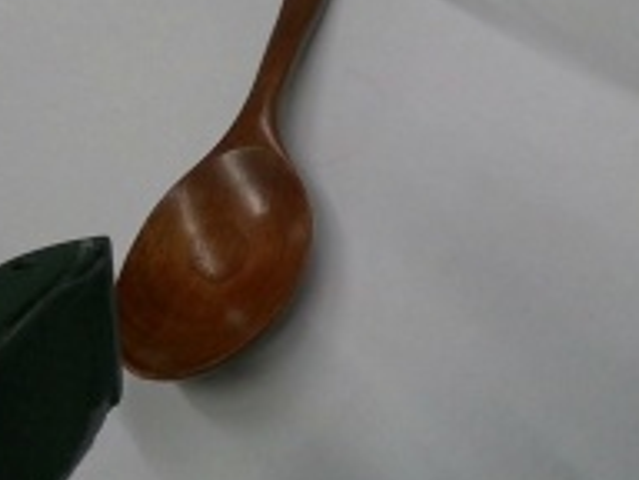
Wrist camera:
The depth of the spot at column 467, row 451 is 137mm.
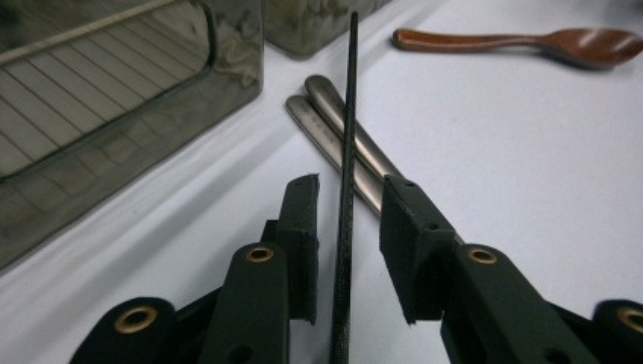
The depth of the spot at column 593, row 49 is 225mm.
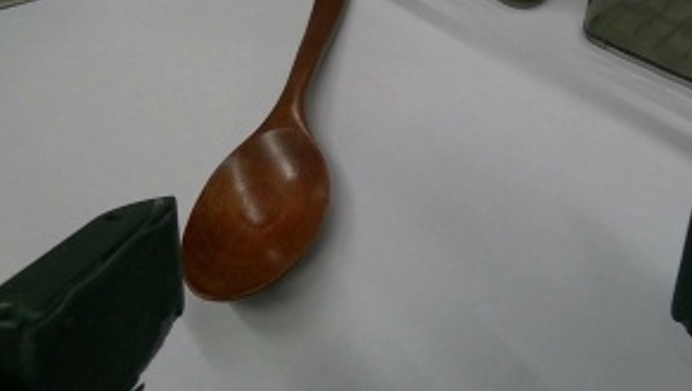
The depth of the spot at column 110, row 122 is 205mm.
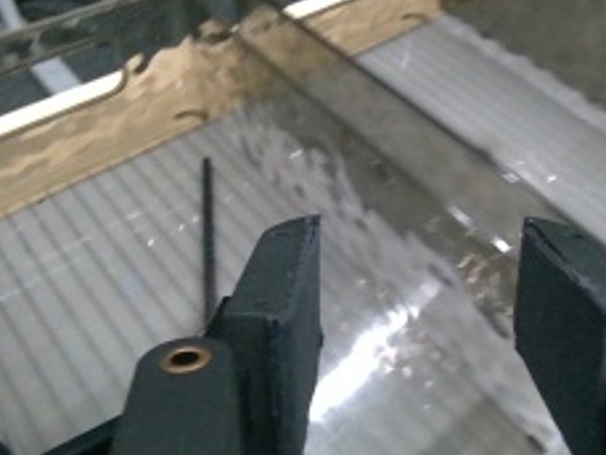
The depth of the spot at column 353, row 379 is 233mm.
